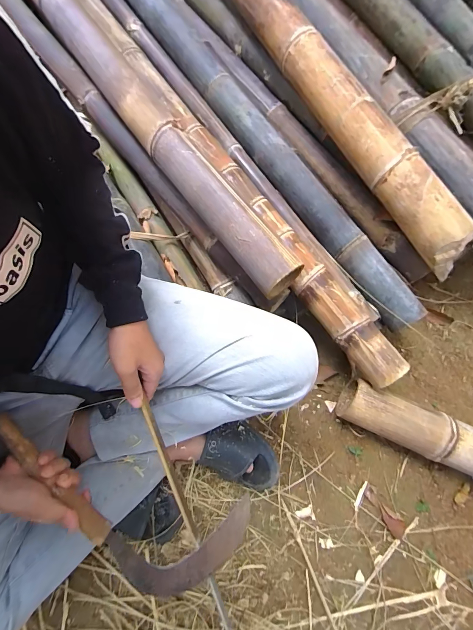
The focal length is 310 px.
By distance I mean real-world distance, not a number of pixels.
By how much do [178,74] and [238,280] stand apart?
54.1 centimetres

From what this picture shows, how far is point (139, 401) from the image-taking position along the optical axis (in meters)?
0.38

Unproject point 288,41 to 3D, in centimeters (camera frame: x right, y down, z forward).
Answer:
(10.5, -59.1, 74.9)

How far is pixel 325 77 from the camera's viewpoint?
714 mm

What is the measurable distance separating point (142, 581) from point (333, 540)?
1.241ft

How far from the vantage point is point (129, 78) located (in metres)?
0.67

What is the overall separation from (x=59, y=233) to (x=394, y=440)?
66.8cm

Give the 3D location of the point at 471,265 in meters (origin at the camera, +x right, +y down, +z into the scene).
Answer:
(0.553, -0.110, 0.816)

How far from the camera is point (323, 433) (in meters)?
0.65

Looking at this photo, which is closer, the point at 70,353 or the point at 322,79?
the point at 70,353

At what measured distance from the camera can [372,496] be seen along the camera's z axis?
2.059ft

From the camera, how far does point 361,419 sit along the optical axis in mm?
604

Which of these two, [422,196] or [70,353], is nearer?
[70,353]

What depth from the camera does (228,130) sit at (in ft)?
2.49

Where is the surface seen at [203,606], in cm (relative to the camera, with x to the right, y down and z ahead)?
(-6.2, 53.2, 51.6)

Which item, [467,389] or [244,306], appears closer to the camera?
[244,306]

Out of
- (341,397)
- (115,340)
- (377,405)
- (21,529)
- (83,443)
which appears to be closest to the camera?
(115,340)

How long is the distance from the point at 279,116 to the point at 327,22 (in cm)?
20.4

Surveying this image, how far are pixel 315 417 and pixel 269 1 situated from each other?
92.4 cm

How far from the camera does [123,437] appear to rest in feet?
1.58

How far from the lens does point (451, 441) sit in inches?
23.20

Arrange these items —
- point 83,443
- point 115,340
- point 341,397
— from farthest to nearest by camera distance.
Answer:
point 341,397, point 83,443, point 115,340

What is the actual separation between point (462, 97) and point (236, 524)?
861 millimetres
